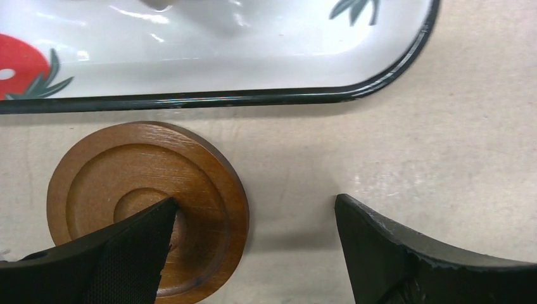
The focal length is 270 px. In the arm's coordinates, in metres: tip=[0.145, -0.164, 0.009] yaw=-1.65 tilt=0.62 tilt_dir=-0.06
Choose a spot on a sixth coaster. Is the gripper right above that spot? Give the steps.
Sixth coaster: at (127, 183)
Spot straight below the gripper: (258, 197)
Error right in the picture ~ -0.071 m
Error up in the picture ~ 0.008 m
Picture right, in the arm's axes = (cos(yaw), sin(yaw)) = (cos(-1.65), sin(-1.65)) = (-0.079, -0.997)
Picture up, in the arm's axes = (-sin(yaw), cos(yaw)) = (0.997, -0.079)
Move = error right * picture right + error up * picture up = -0.071 * (-0.079, -0.997) + 0.008 * (0.997, -0.079) = (0.014, 0.070) m
Goal = tip + move = (0.145, -0.164) + (0.014, 0.070) = (0.159, -0.094) m
Length of the move = sqrt(0.014**2 + 0.070**2) = 0.071 m
Lined up (within 0.02 m)? 0.071 >= 0.02, so no
